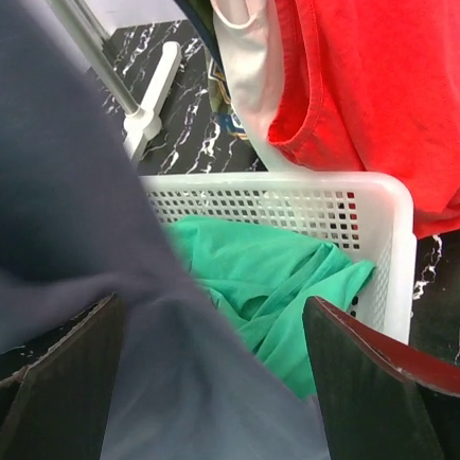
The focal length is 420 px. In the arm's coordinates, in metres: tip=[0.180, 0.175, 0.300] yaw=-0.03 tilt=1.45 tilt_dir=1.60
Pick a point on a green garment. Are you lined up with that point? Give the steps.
Green garment: pixel (260, 271)
Going straight down, the gripper lands at: (344, 429)
Offset right in the image ≈ -0.044 m
Offset up in the image ≈ 0.133 m
Image right, in the arm's axes = (cos(yaw), sin(yaw)) = (cos(-0.03), sin(-0.03)) = (1.000, -0.030)
Image up, in the arm's axes = (-sin(yaw), cos(yaw)) = (0.030, 1.000)
Move = offset right × image right + offset up × image up = -0.044 × (1.000, -0.030) + 0.133 × (0.030, 1.000) = (-0.040, 0.134) m
Goal = tip + move = (0.180, 0.175) + (-0.040, 0.134) = (0.140, 0.309) m
Distance to move = √((-0.040)² + 0.134²) = 0.140 m
Lined up (within 0.02 m)? 0.140 ≥ 0.02, so no
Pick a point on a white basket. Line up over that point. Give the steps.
White basket: pixel (359, 211)
Going straight down, the gripper lands at: (344, 429)
Offset right in the image ≈ 0.056 m
Offset up in the image ≈ 0.176 m
Image right, in the arm's axes = (cos(yaw), sin(yaw)) = (cos(-0.03), sin(-0.03)) = (1.000, -0.030)
Image up, in the arm's axes = (-sin(yaw), cos(yaw)) = (0.030, 1.000)
Move = offset right × image right + offset up × image up = 0.056 × (1.000, -0.030) + 0.176 × (0.030, 1.000) = (0.061, 0.174) m
Goal = tip + move = (0.180, 0.175) + (0.061, 0.174) = (0.241, 0.349) m
Distance to move = √(0.061² + 0.174²) = 0.184 m
Already lined up (within 0.02 m)? 0.184 ≥ 0.02, so no
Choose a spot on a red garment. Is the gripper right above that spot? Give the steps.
Red garment: pixel (420, 89)
Going straight down, the gripper lands at: (344, 429)
Offset right in the image ≈ 0.116 m
Offset up in the image ≈ 0.192 m
Image right, in the arm's axes = (cos(yaw), sin(yaw)) = (cos(-0.03), sin(-0.03)) = (1.000, -0.030)
Image up, in the arm's axes = (-sin(yaw), cos(yaw)) = (0.030, 1.000)
Move = offset right × image right + offset up × image up = 0.116 × (1.000, -0.030) + 0.192 × (0.030, 1.000) = (0.122, 0.189) m
Goal = tip + move = (0.180, 0.175) + (0.122, 0.189) = (0.302, 0.364) m
Distance to move = √(0.122² + 0.189²) = 0.225 m
Lined up (within 0.02 m)? 0.225 ≥ 0.02, so no
